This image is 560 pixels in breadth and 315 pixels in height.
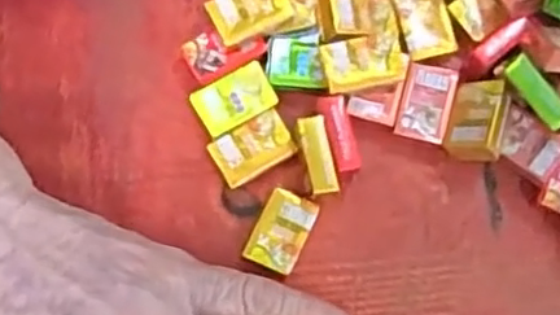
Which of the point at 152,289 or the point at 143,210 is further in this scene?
the point at 143,210

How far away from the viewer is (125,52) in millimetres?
273

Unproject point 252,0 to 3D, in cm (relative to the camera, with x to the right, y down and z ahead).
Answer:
(-0.9, -5.1, 26.2)

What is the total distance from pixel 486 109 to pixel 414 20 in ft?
0.127

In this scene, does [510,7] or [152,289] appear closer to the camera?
[152,289]

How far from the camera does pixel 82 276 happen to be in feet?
0.719

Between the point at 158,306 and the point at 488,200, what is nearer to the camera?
the point at 158,306

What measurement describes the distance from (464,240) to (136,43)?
0.128 m

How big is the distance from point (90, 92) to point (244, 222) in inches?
2.66

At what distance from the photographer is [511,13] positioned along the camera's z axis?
26.6cm

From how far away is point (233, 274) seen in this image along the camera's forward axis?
24.2 cm

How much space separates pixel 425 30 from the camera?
270 millimetres

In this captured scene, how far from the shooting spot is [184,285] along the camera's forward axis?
9.07 inches

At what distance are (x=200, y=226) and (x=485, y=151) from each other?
0.308ft

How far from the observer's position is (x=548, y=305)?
0.262m

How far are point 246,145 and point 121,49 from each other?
0.183 feet

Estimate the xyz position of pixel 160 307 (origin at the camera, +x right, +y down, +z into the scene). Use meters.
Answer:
(-0.033, 0.042, 0.225)

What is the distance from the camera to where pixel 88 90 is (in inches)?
10.60

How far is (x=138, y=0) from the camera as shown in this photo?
0.280 metres

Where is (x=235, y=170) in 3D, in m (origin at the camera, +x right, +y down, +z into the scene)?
(-0.014, 0.004, 0.258)

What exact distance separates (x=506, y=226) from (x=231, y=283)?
0.094 m
